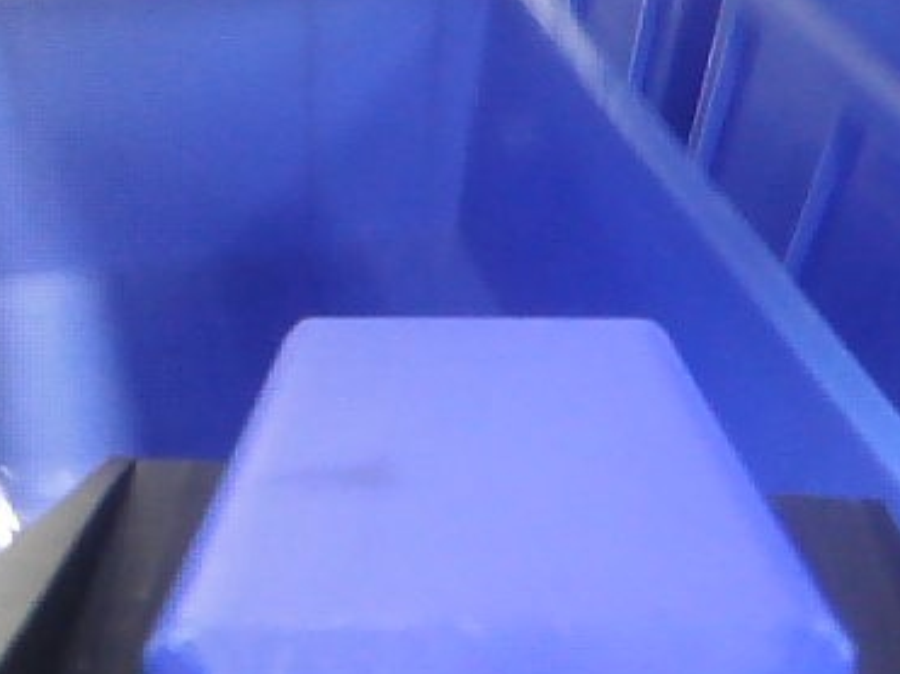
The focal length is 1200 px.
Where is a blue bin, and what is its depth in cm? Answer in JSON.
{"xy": [496, 643], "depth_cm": 7.2}
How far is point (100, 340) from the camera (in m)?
0.59
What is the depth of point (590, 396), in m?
0.11
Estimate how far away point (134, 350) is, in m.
0.59
